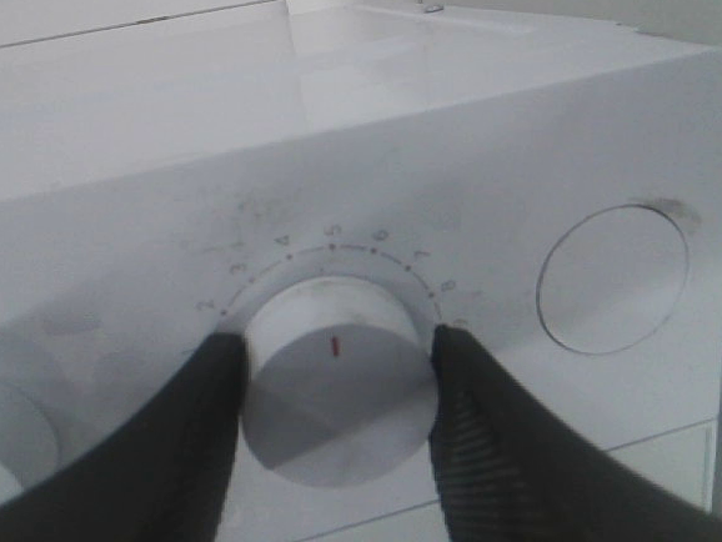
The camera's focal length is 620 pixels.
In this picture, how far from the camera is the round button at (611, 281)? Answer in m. Approx. 0.136 meters
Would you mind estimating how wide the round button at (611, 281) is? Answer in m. Approx. 0.036 meters
